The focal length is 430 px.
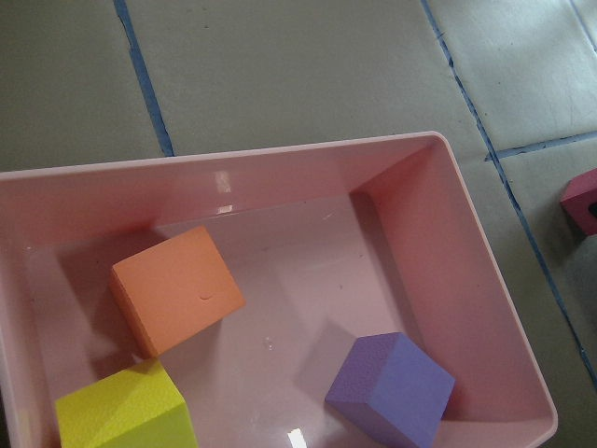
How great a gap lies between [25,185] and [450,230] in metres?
0.307

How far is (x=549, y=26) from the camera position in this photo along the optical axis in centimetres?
72.1

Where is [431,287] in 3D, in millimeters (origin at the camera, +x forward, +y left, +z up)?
(395, -121, -57)

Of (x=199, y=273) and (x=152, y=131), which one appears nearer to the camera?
(x=199, y=273)

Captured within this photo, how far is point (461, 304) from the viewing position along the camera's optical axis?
0.370 m

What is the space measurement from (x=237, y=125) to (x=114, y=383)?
238 millimetres

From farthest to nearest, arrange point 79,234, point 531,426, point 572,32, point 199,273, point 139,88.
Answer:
point 572,32
point 139,88
point 531,426
point 79,234
point 199,273

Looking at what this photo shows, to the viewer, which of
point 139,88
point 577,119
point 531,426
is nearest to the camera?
point 531,426

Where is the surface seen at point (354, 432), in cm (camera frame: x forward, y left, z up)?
(35.0, -4.5, -16.7)

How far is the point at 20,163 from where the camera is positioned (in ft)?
1.012

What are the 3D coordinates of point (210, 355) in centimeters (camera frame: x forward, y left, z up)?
(32.2, 6.5, -9.6)

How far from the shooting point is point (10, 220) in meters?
0.247

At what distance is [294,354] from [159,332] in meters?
0.129

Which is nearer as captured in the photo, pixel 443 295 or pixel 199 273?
pixel 199 273

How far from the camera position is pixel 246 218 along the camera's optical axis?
0.369m

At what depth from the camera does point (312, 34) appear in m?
0.476

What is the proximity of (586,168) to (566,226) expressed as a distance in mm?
128

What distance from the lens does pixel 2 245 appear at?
0.235 meters

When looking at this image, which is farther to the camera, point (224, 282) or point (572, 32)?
point (572, 32)

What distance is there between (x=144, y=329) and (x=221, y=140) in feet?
0.620

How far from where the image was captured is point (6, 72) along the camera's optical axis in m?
0.324

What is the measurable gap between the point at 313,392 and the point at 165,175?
8.13 inches

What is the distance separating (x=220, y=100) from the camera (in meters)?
0.398
